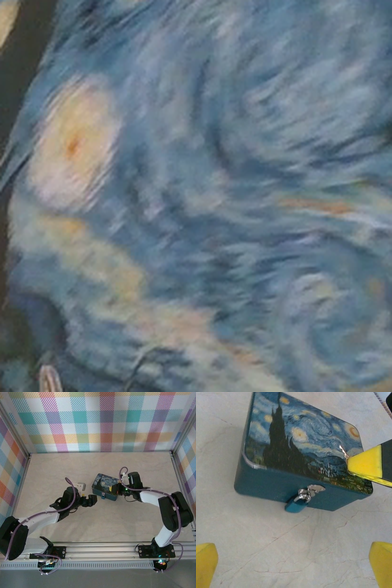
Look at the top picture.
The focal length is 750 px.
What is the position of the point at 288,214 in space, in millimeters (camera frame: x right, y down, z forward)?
(11, 3, 94)

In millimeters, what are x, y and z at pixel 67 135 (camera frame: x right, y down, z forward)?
(-22, -10, 129)

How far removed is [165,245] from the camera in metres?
0.107

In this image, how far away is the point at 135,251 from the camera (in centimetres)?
11.1

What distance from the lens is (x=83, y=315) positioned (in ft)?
0.379

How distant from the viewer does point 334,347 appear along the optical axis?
0.086 metres

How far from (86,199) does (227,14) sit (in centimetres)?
3.6

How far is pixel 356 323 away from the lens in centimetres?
8.4

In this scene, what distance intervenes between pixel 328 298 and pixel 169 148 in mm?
36

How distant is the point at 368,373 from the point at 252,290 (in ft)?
0.062

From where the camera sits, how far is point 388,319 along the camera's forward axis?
0.082m

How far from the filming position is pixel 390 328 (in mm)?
82

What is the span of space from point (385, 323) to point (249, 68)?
4.0cm

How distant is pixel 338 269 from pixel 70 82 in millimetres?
65

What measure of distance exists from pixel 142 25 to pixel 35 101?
28mm

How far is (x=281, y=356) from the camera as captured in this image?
90mm

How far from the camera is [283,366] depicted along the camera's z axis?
0.293ft

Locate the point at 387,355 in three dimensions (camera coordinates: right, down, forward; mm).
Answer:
(20, 17, 82)
